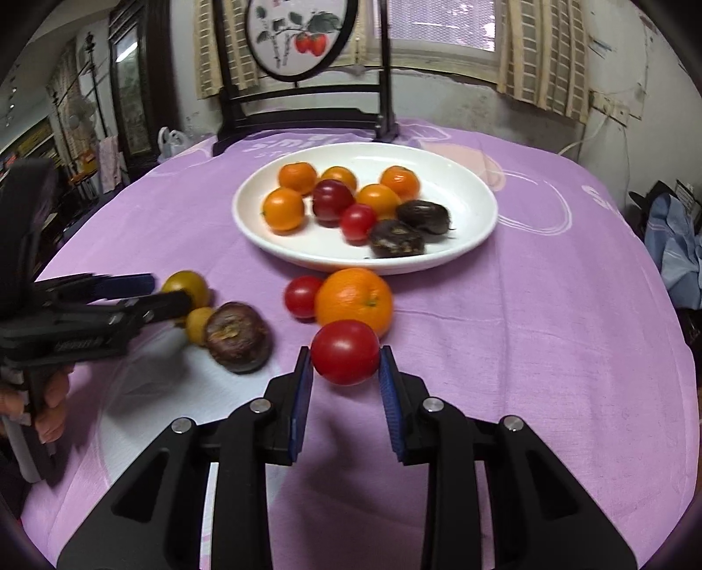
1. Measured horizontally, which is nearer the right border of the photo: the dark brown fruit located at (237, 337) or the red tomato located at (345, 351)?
The red tomato
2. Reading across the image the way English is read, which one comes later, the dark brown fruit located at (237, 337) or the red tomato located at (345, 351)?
The red tomato
